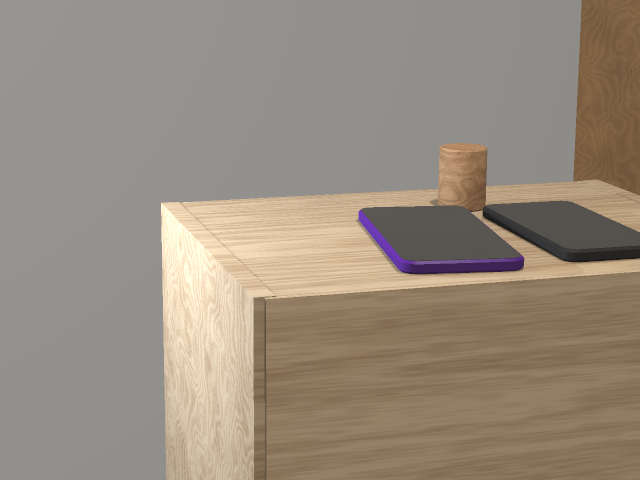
**Question:** How far off is the cylinder at <462, 175> from whoever took this picture? Answer in millimeters.
**Answer:** Maybe 1031 millimeters.

**Question:** How far does the camera sit from the spot at pixel <581, 104>? Answer in millimeters.
**Answer:** Estimated at 2402 millimeters.

**Question:** Quick one: depth of the spot at pixel <196, 2>? Answer in millimeters.
**Answer:** That's 3468 millimeters.

**Question:** How far does the phone at <438, 240> lie from the point of view of this shot? Answer in millimeters.
**Answer:** It's about 914 millimeters away.

**Question:** Give me the difference in range between the spot at pixel <125, 350> and the spot at pixel <429, 207>, the first being farther. Answer in millimeters.
**Answer:** 2577 millimeters farther.

**Question:** What is the true 3D distance from the phone at <438, 240> to the cylinder at <462, 175>? Answer in millimeters.
**Answer:** It comes to 129 millimeters.

**Question:** Which is closer to the camera if you compare the spot at pixel <319, 201> and the spot at pixel <578, 440>?
**Answer:** Pretty sure it's the spot at pixel <578, 440>.

